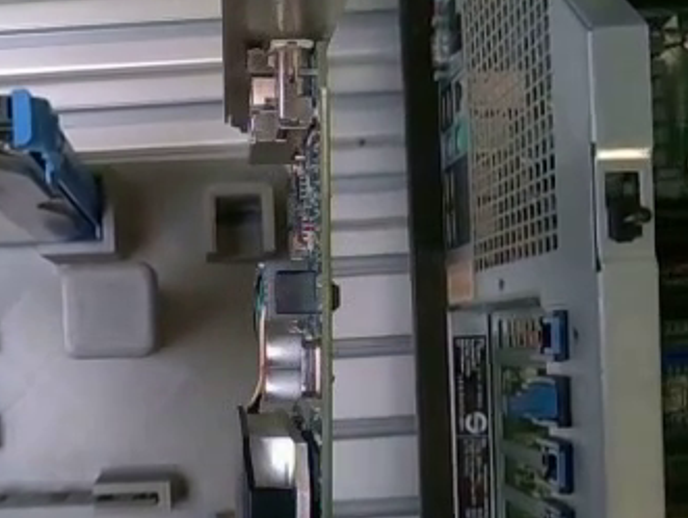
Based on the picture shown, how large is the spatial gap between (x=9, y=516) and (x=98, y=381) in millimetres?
77

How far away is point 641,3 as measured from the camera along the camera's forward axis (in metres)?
0.412

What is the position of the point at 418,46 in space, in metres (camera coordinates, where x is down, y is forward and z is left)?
(-0.096, 0.398, -0.033)

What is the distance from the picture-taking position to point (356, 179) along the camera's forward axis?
16.06 inches

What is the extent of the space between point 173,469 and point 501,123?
20.8cm

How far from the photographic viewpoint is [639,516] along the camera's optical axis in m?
0.235

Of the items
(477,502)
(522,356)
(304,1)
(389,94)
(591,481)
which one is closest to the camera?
(304,1)

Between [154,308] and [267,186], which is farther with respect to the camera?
[267,186]

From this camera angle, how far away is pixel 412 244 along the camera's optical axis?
391 mm

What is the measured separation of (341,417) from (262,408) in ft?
0.797

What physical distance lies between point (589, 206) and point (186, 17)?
238 mm

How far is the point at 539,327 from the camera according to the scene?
282 millimetres

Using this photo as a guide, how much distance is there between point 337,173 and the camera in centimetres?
40.7

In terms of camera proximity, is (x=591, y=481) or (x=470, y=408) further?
(x=470, y=408)

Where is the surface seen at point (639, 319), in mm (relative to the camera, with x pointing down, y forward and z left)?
(17, 241, -81)

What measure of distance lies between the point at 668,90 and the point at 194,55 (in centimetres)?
22.0

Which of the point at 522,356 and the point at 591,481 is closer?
the point at 591,481

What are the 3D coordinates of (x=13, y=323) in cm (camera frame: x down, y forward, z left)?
(2.9, 36.8, 15.5)

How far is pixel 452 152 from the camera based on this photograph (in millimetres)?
377

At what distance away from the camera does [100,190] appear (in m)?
0.346

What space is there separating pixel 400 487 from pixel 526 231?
0.160 meters

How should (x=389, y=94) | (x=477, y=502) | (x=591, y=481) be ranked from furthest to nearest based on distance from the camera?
(x=389, y=94) → (x=477, y=502) → (x=591, y=481)

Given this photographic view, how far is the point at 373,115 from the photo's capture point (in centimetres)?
41.1
